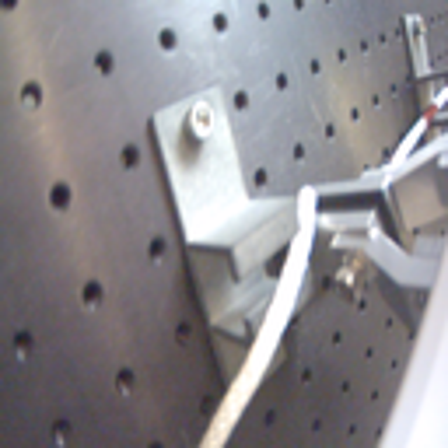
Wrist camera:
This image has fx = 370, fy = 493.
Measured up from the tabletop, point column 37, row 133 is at 0.0 cm.
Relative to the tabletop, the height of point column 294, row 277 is 3.2 cm.
